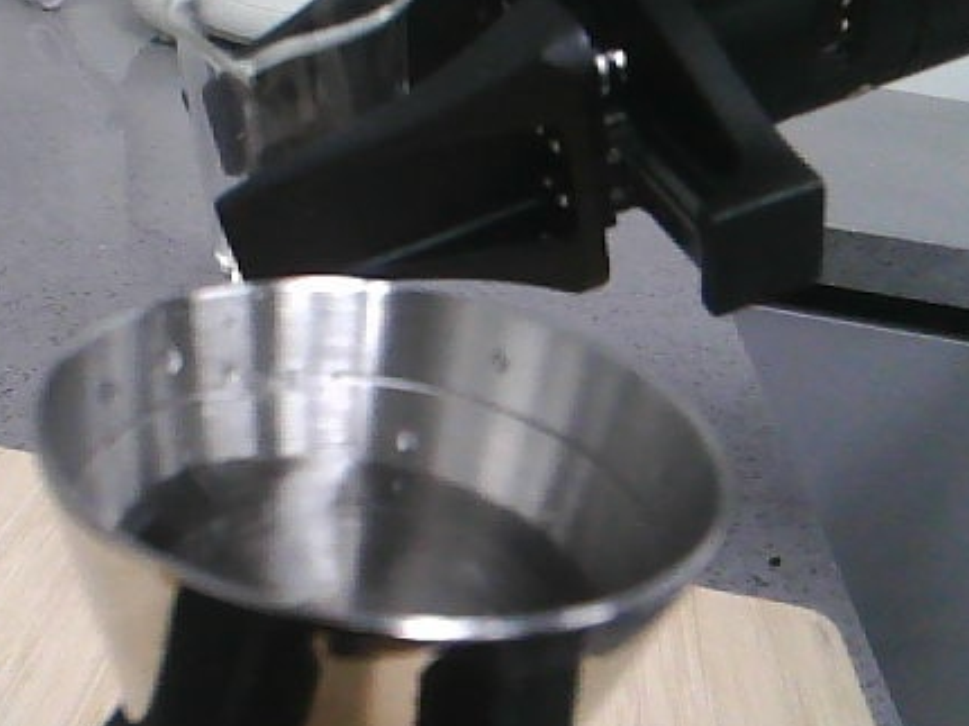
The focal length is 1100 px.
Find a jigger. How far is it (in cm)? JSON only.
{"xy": [363, 504], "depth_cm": 10.7}
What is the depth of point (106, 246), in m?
0.54
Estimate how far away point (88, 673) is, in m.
0.25
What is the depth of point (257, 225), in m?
0.21
